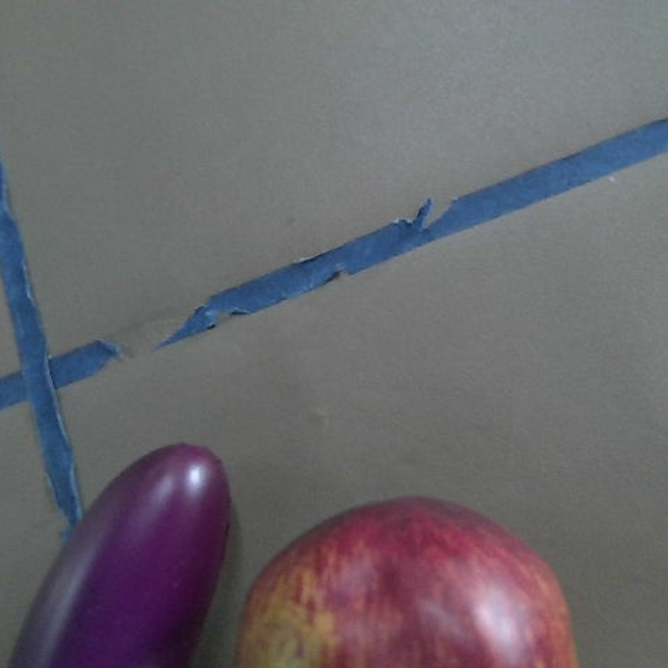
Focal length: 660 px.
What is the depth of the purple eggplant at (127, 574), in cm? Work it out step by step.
Physical span: about 3.8 cm
Edge pixels: (61, 550), (208, 603)
Apparent span = sqrt((208 - 61)^2 + (603 - 550)^2) = 156 px
Distance = focal length * physical span / apparent span = 660 * 3.8 / 156 = 16.1 cm
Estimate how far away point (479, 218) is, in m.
0.20
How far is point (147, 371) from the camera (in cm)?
20.2
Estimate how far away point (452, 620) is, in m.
0.11
